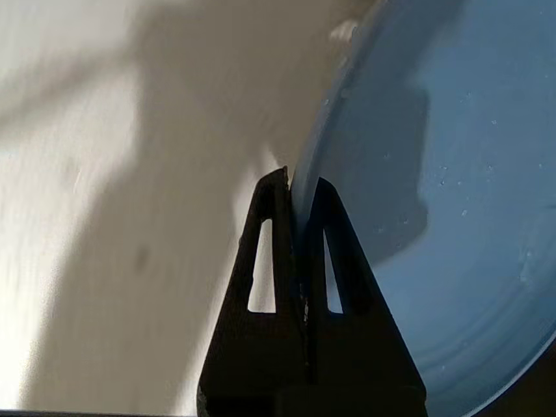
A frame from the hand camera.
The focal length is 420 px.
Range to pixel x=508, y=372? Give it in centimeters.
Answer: 20.1
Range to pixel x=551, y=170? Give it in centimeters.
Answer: 20.1
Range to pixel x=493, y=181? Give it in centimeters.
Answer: 18.9
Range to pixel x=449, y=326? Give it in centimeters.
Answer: 20.0
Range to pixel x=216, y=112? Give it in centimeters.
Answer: 26.7
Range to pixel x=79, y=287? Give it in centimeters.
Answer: 25.8
